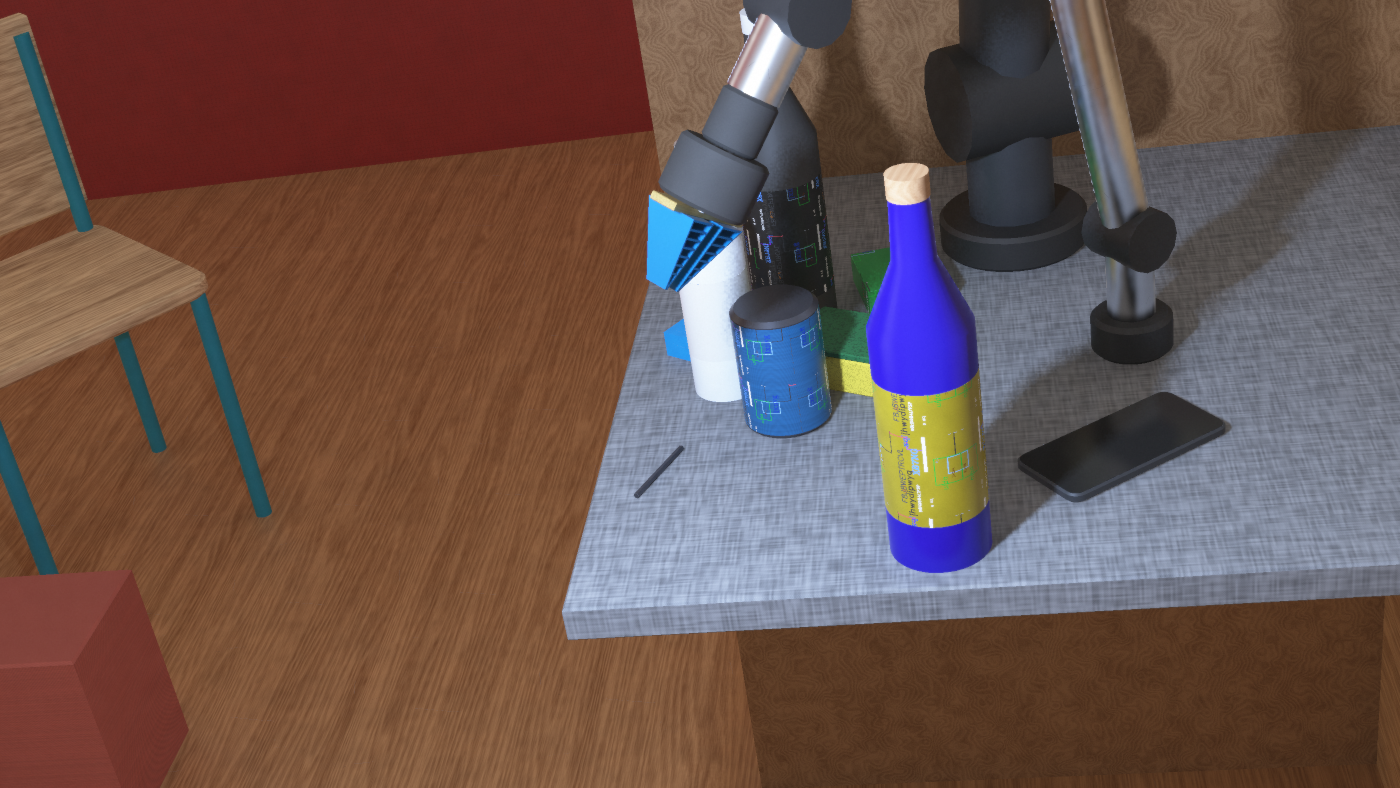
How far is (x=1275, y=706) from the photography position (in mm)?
2301

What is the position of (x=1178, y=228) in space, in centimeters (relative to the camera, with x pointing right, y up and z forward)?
(45.8, 15.9, 177.7)

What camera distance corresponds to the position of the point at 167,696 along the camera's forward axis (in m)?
2.670

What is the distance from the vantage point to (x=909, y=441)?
1300 mm

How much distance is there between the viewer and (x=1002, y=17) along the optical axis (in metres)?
1.639

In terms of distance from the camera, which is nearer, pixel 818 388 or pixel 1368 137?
pixel 818 388

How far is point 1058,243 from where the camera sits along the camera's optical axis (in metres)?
1.737

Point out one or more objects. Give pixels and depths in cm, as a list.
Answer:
- can [781,360]: 150.4 cm
- phone [1120,446]: 144.7 cm

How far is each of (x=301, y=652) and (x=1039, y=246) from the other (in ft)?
5.133

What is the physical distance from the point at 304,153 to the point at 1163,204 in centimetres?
317.0

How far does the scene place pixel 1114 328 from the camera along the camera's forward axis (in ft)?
5.110

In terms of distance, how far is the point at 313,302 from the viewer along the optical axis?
13.040 feet

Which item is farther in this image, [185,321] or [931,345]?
[185,321]

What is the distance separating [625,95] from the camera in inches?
177.97

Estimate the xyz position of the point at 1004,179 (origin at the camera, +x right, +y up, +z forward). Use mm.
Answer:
(284, 200, 1730)

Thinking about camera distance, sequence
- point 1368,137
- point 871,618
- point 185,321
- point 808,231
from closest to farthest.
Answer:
point 871,618
point 808,231
point 1368,137
point 185,321

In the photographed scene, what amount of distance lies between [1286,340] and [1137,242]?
170mm

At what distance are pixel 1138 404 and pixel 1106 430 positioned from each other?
0.152ft
